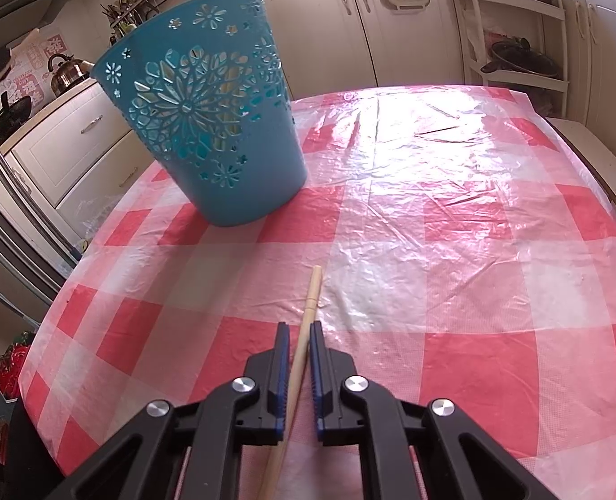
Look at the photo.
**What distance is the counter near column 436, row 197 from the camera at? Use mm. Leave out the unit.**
166

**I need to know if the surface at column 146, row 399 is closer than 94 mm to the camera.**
No

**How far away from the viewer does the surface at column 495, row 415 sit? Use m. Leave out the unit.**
0.076

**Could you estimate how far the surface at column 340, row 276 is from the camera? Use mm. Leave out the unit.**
150

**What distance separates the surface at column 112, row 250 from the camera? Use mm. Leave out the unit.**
248

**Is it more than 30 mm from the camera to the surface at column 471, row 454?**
Yes

